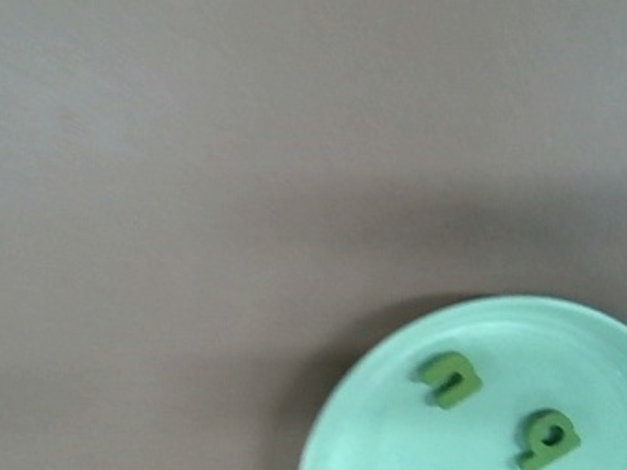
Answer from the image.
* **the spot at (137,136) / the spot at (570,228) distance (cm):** 21
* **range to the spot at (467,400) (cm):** 36
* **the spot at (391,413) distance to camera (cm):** 35
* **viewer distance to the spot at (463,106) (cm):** 34
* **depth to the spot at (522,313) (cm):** 34
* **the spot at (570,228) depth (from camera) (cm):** 35
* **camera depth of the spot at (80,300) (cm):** 34
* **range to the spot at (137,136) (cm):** 33
